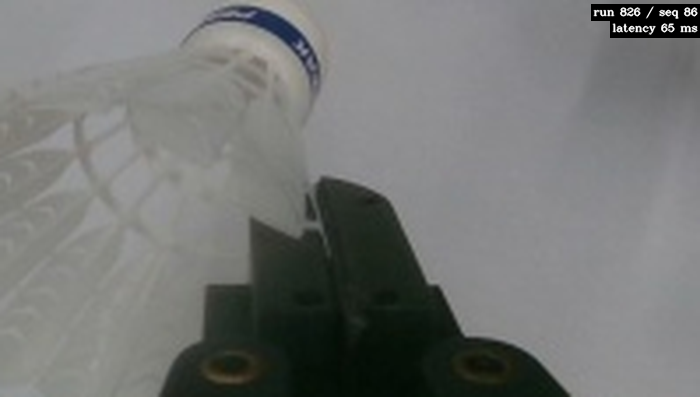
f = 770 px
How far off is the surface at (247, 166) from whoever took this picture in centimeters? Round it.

11 cm or so.

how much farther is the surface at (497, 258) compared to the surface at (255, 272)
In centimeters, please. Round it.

by 20 cm

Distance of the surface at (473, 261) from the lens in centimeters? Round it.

28 cm.

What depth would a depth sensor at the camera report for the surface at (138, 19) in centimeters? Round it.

26 cm or so.

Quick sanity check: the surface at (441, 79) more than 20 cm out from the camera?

Yes.

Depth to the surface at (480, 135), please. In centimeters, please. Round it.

It's about 31 cm away.

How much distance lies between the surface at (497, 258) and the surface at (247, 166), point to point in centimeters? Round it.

Roughly 19 cm.

